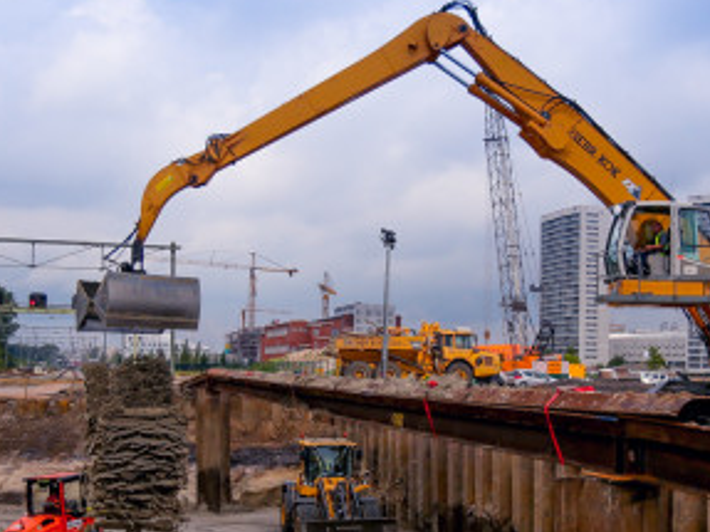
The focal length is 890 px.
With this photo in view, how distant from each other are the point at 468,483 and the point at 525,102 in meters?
7.65

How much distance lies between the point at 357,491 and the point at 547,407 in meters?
13.7

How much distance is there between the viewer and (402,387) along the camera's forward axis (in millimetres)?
11271

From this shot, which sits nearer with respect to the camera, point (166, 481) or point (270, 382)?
point (166, 481)

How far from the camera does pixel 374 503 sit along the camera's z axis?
1786 cm

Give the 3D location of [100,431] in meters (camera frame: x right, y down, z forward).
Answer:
(-3.74, 2.45, 13.04)

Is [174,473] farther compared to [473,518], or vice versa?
[473,518]

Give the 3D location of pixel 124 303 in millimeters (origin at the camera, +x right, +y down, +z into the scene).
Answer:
(-3164, 530, 12373)

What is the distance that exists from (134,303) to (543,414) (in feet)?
26.3

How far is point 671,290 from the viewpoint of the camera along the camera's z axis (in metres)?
13.0

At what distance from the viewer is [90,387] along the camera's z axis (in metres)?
13.8

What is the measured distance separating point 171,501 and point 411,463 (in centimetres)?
926

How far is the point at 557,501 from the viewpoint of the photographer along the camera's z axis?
16.2 ft

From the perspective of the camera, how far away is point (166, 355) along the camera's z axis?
14.1 metres

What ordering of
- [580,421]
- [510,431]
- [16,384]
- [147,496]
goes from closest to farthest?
[580,421] < [510,431] < [147,496] < [16,384]

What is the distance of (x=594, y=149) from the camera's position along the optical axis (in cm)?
1588

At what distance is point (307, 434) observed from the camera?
3349 cm

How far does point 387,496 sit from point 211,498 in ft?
18.3

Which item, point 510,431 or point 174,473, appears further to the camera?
point 174,473

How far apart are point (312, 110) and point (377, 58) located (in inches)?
59.9

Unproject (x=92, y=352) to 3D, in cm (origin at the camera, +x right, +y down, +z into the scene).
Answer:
(-502, 168, 1714)

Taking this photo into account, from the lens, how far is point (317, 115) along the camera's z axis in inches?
666

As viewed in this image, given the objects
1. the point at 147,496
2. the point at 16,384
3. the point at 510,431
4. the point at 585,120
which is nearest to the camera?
the point at 510,431
